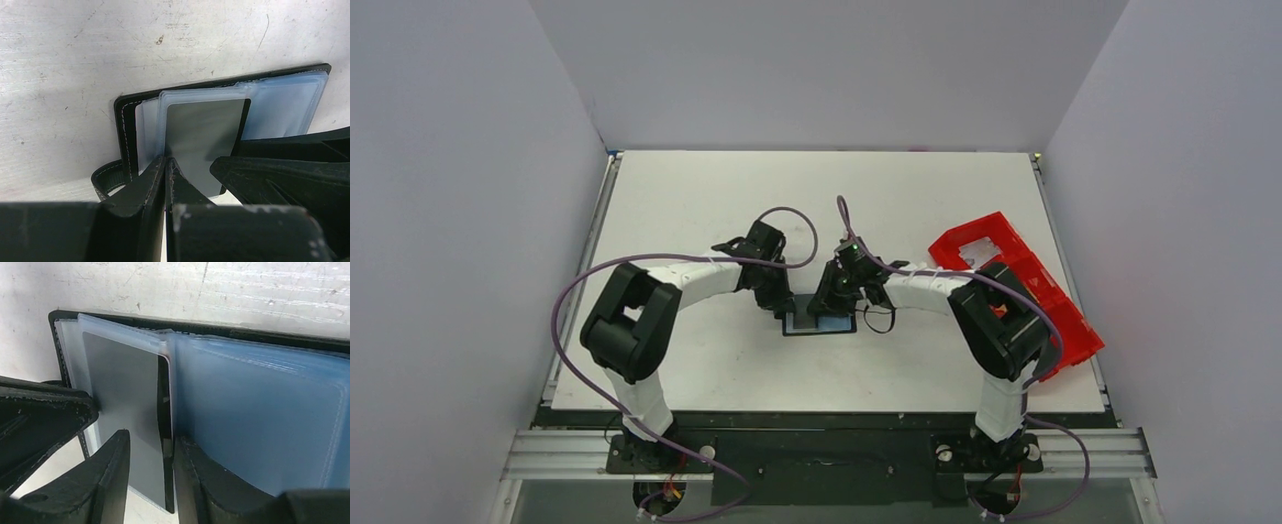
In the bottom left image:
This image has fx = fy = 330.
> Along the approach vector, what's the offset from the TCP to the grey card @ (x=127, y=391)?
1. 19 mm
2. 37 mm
1
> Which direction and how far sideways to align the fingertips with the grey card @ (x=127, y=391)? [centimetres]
Left: 1.1 cm.
